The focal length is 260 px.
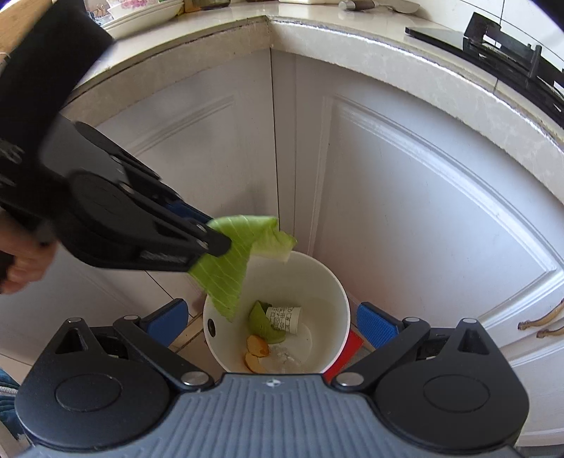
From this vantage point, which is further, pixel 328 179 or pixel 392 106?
pixel 328 179

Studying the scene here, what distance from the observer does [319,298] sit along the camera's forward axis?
0.528 m

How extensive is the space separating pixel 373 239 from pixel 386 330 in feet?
1.400

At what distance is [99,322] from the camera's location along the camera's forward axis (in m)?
0.475

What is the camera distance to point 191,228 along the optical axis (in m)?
0.149

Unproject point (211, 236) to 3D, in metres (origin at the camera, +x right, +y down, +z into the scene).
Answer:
(-0.042, -0.003, 0.178)

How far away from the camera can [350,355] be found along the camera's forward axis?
0.659 m

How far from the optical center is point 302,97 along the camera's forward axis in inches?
15.63

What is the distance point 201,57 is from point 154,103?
0.102 m

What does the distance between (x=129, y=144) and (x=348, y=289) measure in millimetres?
638

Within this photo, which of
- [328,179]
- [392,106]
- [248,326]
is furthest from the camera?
[248,326]

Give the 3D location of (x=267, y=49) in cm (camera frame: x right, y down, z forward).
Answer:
(-1.0, -32.7, 35.9)

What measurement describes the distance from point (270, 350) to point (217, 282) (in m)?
0.438

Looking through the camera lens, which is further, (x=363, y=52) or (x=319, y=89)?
(x=319, y=89)

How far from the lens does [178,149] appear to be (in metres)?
0.389

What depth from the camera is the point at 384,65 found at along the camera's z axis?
21.2 centimetres

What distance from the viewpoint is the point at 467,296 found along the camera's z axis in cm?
36.2

